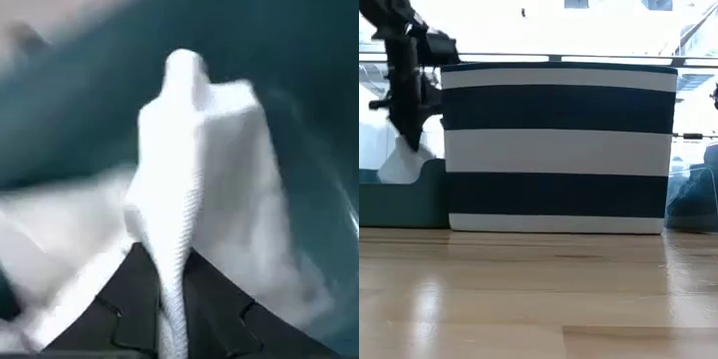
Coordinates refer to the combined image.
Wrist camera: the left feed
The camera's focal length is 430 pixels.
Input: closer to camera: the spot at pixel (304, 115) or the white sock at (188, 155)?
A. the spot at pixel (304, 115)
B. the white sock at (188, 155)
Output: B
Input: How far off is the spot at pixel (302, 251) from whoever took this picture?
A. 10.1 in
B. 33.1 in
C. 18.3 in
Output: A
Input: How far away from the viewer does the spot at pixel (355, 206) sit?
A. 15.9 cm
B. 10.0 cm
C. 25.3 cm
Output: C
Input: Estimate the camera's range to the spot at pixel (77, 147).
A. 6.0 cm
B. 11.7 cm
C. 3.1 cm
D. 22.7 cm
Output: D
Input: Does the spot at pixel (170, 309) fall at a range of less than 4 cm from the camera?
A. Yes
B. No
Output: B
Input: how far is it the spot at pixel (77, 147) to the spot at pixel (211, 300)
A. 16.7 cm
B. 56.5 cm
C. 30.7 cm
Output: A
